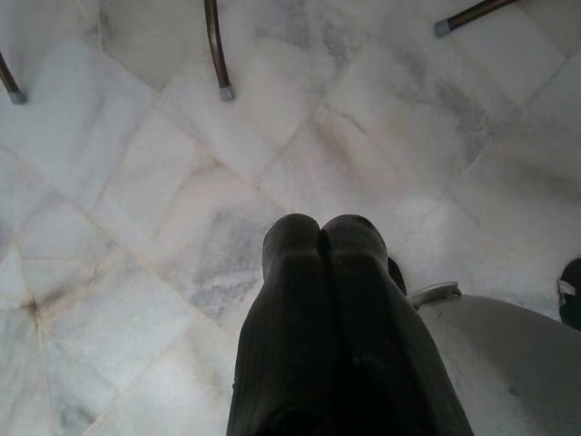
[request] Estimate the distance from the camera to the point at [113, 34].
Options: 0.717 m | 0.333 m
[reply] 0.717 m
[request] Depth reading at the point at [307, 148]?
Options: 0.638 m | 0.910 m | 0.314 m | 0.448 m
[reply] 0.638 m
[request] Tell me how far into the scene the point at [62, 282] sits, measured from the camera.
Options: 0.142 m | 0.702 m | 0.242 m | 0.412 m
[reply] 0.702 m
[request] Distance of the point at [226, 355] relative to the point at [464, 45]?
Options: 0.220 m | 0.458 m | 0.317 m | 0.662 m
[reply] 0.662 m
[request] The point at [226, 355] is how far from the camera?
Options: 1.771 m | 1.069 m | 0.645 m | 2.933 m
[reply] 0.645 m
[request] How far into the scene is the point at [474, 217], counting from the camera?
Options: 0.287 m | 0.596 m | 2.569 m | 1.237 m
[reply] 0.596 m
